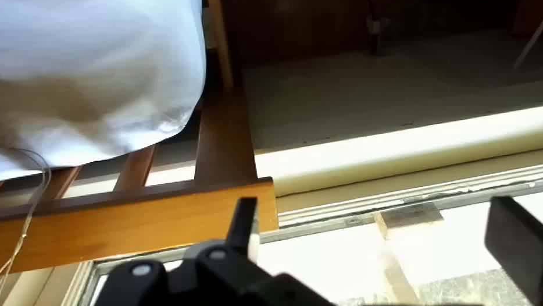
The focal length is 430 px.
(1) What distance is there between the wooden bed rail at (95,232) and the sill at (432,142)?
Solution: I get 0.537 m.
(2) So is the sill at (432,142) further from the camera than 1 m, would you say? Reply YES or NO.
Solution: NO
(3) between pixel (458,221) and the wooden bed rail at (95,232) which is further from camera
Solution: It's pixel (458,221).
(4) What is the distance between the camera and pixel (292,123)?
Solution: I'd estimate 0.747 m.
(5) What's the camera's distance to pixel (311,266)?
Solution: About 0.737 m.
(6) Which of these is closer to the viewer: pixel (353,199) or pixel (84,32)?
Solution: Pixel (84,32), by the look of it.
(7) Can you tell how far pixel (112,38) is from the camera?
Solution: Around 0.466 m.
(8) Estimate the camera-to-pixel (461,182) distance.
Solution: Approximately 0.732 m.
